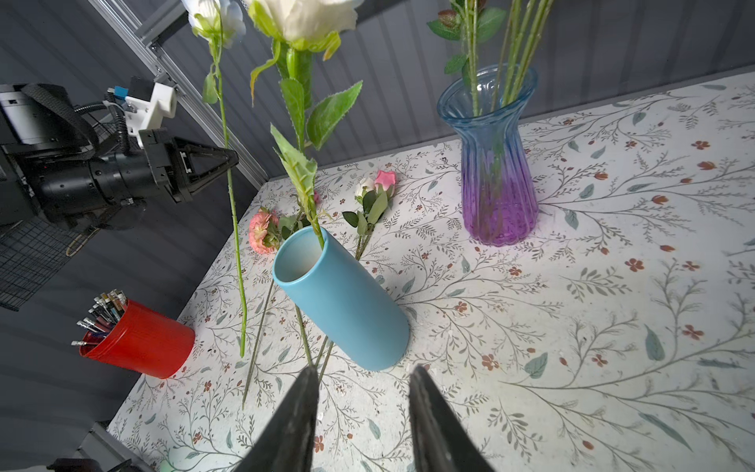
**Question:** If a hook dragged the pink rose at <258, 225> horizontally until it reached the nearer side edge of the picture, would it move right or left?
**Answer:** Left.

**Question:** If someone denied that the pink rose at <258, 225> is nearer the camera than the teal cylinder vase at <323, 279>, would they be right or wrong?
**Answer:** Right.

